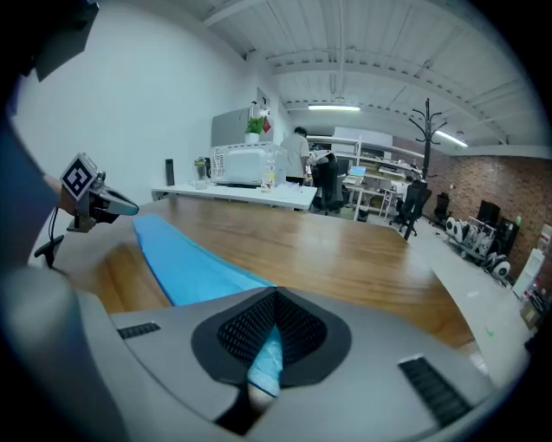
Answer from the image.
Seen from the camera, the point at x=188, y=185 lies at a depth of 89.5 centimeters.
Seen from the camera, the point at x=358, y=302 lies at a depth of 12.4 centimeters.
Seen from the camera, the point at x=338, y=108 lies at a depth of 211.2 centimeters.
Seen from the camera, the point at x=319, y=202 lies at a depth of 198.0 centimeters.
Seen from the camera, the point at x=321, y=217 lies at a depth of 39.5 centimeters.
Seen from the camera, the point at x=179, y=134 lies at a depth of 88.9 centimeters.
